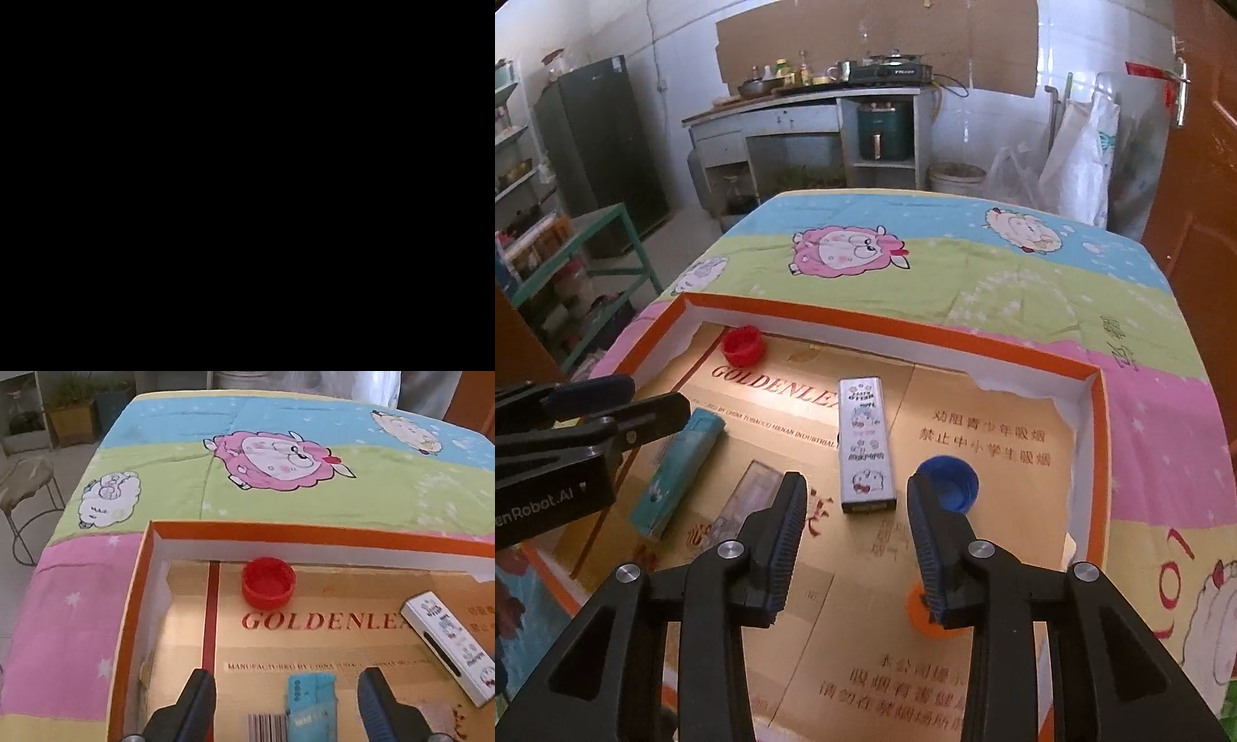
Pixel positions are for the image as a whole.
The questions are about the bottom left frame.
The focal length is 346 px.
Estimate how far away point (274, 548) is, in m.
0.205
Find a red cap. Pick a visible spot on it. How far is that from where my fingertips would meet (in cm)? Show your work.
Where the fingertips would meet: pixel (289, 676), depth ≈ 13.1 cm
Red cap: pixel (268, 578), depth ≈ 20.1 cm
Forward = object depth − fingertip depth = 20.1 − 13.1 = 7.0 cm
Right of the fingertips ≈ -1.3 cm
Down from the fingertips ≈ -4.0 cm
Total distance = √(forward² + right² + down²) = √(7.0² + (-1.3)² + (-4.0)²) = 8.2 cm
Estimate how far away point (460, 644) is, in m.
0.180
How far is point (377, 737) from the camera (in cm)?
9.4
